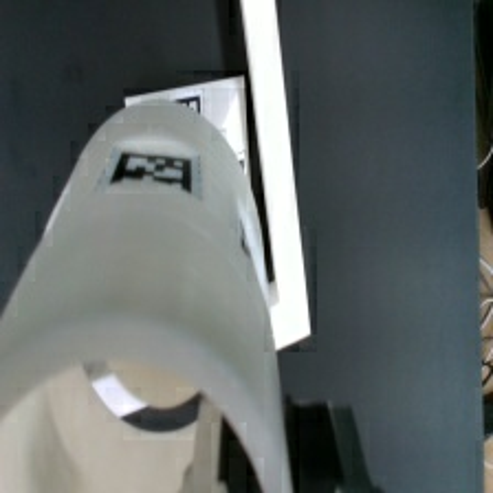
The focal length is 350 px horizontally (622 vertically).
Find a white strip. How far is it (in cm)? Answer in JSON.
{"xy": [289, 320], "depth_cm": 25.8}
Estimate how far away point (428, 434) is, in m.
0.31
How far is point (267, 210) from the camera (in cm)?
24.6
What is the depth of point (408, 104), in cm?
27.1
